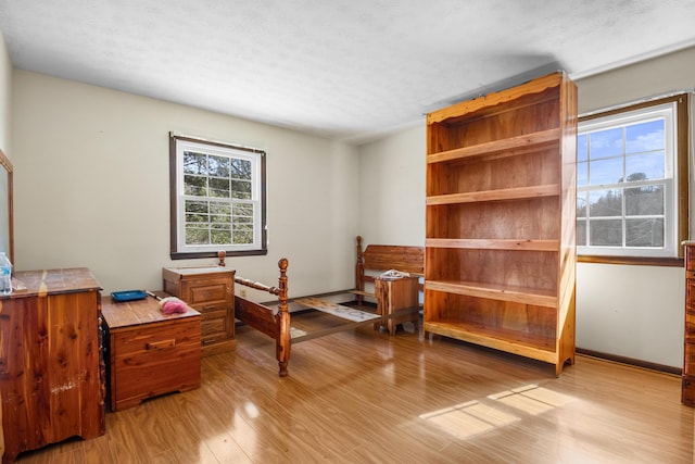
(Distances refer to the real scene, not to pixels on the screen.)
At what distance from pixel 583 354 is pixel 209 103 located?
4.67 meters

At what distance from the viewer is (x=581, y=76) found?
125 inches

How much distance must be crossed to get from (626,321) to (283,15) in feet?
12.2

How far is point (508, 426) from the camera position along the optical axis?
2.11 metres

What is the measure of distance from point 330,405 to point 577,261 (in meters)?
2.67

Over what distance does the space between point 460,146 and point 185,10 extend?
3013 mm

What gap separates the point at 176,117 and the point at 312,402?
332 centimetres

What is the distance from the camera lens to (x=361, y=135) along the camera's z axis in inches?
199

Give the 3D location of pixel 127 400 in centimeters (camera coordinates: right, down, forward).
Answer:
(-151, 116, 233)

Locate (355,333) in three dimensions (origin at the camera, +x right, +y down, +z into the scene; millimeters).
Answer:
(98, 1215, 4082)

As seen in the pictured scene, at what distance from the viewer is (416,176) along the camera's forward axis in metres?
4.76

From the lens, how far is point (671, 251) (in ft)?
9.20

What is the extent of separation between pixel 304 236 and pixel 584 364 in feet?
11.7

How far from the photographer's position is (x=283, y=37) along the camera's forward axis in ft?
8.23

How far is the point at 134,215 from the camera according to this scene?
356 cm

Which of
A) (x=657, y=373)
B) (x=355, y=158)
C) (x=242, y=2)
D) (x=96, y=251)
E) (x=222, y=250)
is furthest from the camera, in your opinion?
(x=355, y=158)

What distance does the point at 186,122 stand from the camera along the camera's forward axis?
389 cm

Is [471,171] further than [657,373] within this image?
Yes

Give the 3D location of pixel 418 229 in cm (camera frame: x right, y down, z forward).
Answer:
(99, -3, 472)

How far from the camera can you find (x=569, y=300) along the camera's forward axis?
9.57 feet

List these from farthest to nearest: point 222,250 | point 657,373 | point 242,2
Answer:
point 222,250
point 657,373
point 242,2

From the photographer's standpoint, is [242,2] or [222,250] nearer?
[242,2]
